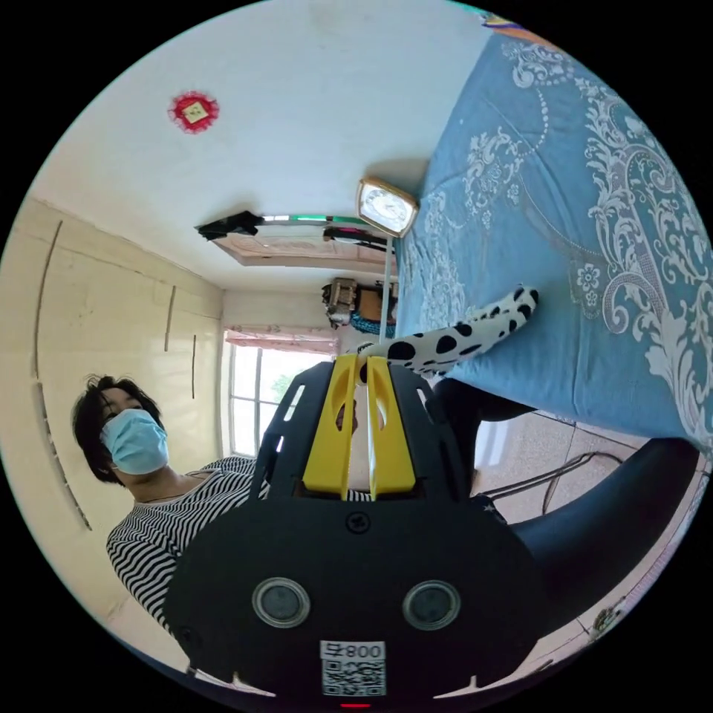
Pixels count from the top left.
Seen from the camera, the surface at 243,298 lies at a depth of 4.45 m.
Relative to the camera, the surface at 295,325 sits at a depth of 4.53 m.
The distance between the lens and the surface at 300,304 is 4.48 m.
